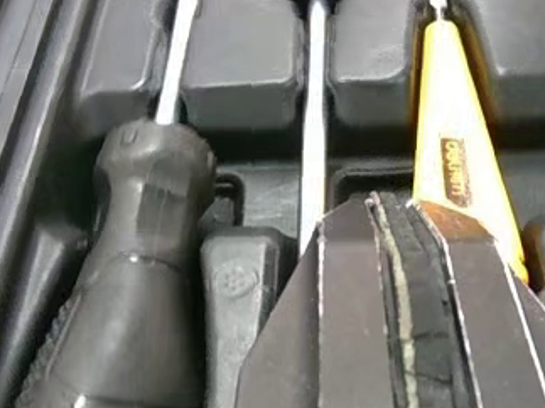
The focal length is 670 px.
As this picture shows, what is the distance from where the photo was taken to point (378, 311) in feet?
0.21

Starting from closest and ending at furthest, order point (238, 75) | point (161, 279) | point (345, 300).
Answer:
point (345, 300), point (161, 279), point (238, 75)

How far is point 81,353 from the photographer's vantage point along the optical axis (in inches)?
3.28

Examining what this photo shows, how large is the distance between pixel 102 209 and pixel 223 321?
27 millimetres

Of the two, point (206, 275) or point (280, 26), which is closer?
point (206, 275)

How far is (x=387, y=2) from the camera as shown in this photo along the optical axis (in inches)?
5.04

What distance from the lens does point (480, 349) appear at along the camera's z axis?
0.06 meters

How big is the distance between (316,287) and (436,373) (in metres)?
0.02

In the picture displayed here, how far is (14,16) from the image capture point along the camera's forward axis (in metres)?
0.13

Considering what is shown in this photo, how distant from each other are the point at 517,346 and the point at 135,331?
47mm

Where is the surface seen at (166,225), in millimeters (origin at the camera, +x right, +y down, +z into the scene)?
(-15, 3, 99)

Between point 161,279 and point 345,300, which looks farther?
point 161,279

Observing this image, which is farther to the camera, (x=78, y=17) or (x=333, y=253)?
(x=78, y=17)

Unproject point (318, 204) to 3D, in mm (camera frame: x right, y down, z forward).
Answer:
(8, 0, 111)

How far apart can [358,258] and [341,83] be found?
0.05 metres

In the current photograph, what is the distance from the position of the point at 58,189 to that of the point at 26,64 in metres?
0.02

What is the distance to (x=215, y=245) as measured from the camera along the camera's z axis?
0.327 feet

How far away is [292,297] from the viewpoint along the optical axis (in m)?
0.07

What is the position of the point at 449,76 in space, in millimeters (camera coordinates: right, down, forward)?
(32, -23, 118)

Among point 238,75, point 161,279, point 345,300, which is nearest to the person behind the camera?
point 345,300

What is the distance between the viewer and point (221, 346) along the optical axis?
88 mm

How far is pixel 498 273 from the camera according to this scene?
0.07 metres

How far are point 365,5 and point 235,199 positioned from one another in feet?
0.15
